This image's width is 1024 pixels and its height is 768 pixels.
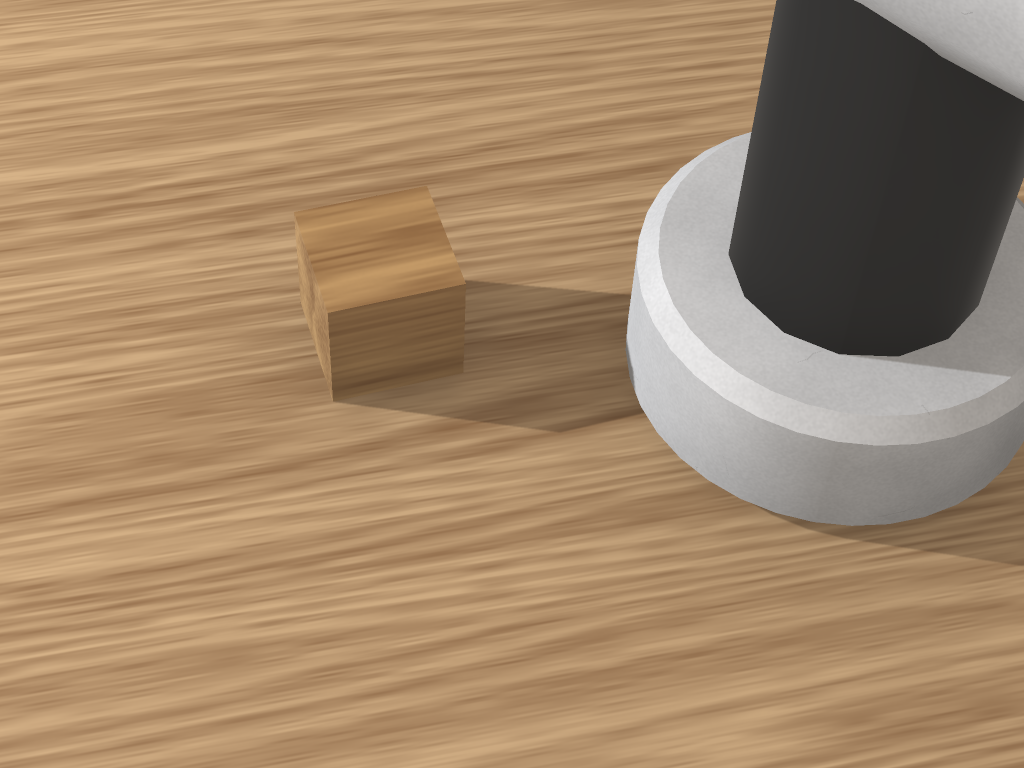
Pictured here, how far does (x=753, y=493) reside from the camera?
0.378 meters

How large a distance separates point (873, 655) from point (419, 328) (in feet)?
0.368

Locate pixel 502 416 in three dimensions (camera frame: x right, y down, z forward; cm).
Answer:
(-0.2, 0.7, 39.7)

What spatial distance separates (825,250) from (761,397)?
3.2 cm

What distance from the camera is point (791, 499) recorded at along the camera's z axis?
0.375 m

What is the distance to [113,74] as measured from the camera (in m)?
0.458

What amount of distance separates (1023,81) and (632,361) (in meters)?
0.128

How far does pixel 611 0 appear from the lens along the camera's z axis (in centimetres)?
48.2

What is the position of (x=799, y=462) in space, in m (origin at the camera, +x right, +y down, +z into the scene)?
(0.056, 0.015, 0.365)

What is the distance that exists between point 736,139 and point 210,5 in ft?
0.493

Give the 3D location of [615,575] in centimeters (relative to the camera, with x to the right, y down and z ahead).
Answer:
(2.1, 3.8, 37.3)

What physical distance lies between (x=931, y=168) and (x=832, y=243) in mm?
26

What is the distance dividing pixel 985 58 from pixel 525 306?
5.91 inches

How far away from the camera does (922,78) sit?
31.0cm

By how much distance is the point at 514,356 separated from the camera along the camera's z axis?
40.7 cm

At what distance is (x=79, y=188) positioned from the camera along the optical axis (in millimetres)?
434

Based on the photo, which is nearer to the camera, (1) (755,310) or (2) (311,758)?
(2) (311,758)

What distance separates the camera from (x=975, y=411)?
0.360m

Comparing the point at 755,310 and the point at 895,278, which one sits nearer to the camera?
the point at 895,278

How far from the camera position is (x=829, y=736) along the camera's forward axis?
0.353 metres
